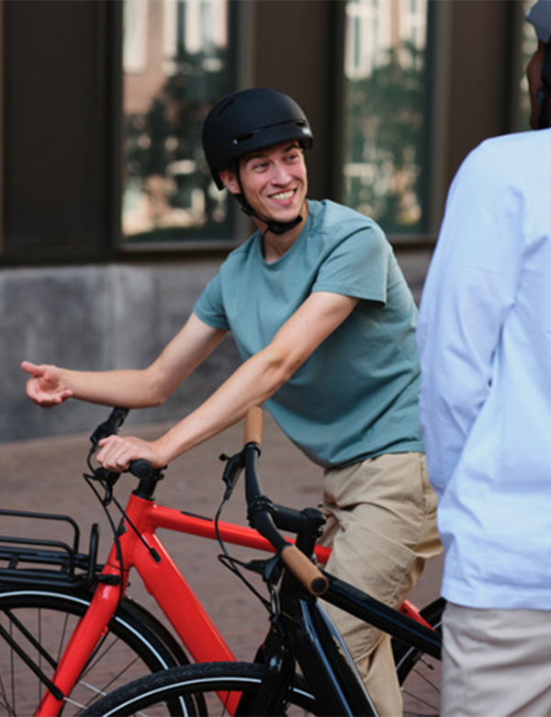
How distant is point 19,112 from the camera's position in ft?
48.9

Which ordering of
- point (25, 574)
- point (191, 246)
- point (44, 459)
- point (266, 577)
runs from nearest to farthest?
point (266, 577) < point (25, 574) < point (44, 459) < point (191, 246)

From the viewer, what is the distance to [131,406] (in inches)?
240

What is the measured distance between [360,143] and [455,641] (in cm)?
1507

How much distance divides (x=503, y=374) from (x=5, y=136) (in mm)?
11290

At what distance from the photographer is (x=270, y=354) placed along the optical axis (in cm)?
519

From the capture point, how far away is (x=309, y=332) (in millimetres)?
5256

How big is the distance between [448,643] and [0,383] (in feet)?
35.8

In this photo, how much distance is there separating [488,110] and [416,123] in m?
0.83

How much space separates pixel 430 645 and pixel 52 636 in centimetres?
153

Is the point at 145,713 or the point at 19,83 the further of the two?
the point at 19,83

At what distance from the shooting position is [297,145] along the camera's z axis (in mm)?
5777

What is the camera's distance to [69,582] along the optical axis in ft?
17.4

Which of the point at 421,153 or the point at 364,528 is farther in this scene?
the point at 421,153

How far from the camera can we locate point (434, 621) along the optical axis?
6.04 metres

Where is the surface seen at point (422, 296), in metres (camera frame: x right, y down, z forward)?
(0.24, -0.10, 3.92)

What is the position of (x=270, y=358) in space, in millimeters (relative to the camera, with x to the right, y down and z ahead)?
(-11, -1, 5182)

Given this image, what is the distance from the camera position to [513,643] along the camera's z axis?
3808mm

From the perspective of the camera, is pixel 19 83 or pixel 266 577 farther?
pixel 19 83

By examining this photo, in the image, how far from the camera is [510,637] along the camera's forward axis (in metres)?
3.80

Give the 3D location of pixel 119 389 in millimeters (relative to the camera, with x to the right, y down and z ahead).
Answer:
(-395, 78, 6080)

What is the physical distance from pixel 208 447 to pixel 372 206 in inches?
184

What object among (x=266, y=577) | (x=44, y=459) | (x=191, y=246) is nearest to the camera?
(x=266, y=577)
